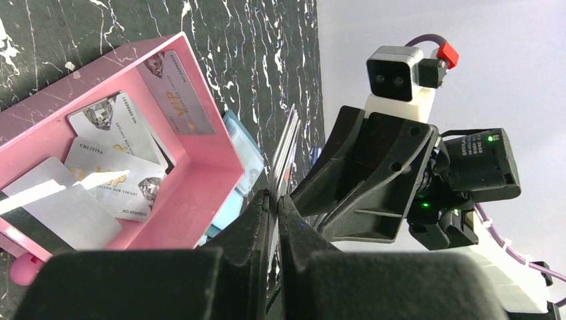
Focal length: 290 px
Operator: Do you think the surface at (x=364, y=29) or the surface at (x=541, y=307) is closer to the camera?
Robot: surface at (x=541, y=307)
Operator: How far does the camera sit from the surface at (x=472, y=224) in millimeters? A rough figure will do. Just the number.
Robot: 343
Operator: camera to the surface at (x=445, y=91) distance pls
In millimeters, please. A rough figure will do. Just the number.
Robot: 662
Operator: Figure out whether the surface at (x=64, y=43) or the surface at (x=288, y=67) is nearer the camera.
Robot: surface at (x=64, y=43)
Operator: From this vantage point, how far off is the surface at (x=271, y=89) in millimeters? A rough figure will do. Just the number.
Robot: 503
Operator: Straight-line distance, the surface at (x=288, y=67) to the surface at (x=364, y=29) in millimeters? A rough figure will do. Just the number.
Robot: 257
